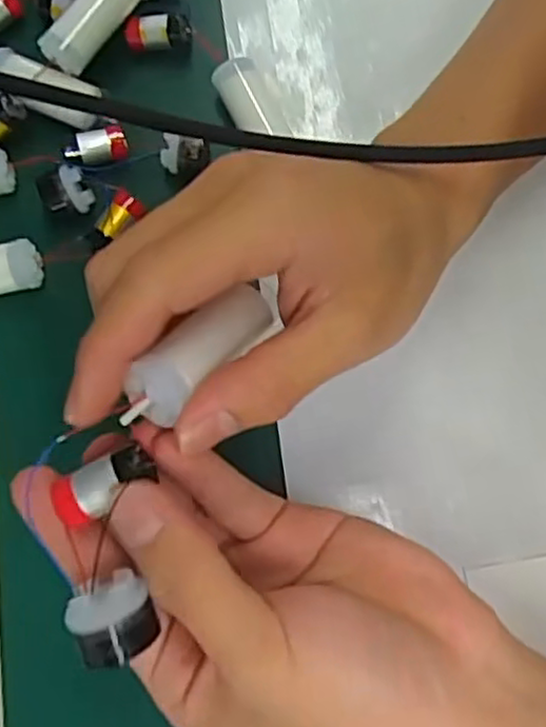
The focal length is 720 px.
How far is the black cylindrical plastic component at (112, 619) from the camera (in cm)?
19.2
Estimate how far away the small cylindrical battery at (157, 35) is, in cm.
33.2
